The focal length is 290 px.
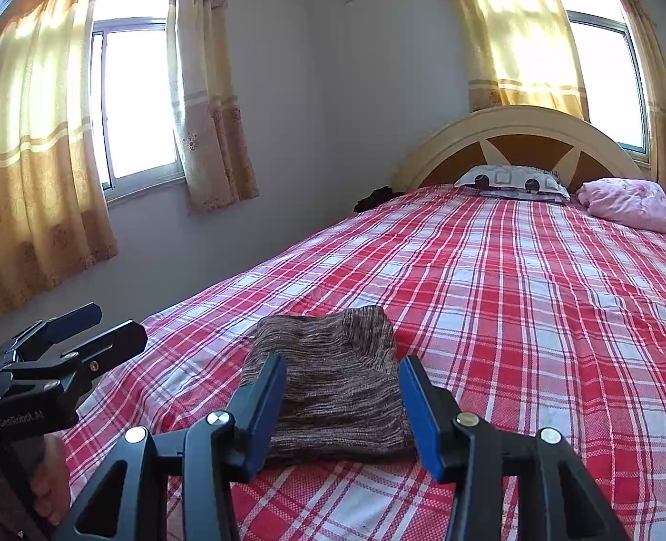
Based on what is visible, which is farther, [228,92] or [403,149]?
[403,149]

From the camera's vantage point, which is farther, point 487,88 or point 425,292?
point 487,88

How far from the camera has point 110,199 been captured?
3.331 ft

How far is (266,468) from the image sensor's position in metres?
0.242

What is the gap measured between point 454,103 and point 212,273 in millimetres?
1830

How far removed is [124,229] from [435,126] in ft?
6.340

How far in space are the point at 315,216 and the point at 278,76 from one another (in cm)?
105.9

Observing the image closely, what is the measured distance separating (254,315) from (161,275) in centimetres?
99.0

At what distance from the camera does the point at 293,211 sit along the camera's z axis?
192.5cm

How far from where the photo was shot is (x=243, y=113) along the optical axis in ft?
4.906

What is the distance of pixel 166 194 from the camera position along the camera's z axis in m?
1.232

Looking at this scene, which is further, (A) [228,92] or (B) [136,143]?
(A) [228,92]

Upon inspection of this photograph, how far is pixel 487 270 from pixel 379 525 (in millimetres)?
533

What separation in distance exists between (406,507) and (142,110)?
1.697 metres

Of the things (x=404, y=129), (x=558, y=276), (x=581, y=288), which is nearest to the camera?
(x=581, y=288)

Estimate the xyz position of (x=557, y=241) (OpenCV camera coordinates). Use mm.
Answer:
(683, -99, 696)

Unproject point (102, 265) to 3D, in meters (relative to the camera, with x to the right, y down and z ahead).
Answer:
(-1.026, -0.037, 1.002)

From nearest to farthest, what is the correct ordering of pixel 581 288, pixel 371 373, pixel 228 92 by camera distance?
pixel 371 373 → pixel 581 288 → pixel 228 92

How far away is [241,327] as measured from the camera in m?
0.505

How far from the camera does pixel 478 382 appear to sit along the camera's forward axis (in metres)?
0.312

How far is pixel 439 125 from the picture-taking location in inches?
67.27

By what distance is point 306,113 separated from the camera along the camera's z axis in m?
1.903

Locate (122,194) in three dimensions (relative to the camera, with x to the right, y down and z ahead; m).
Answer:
(-0.982, -0.371, 1.072)
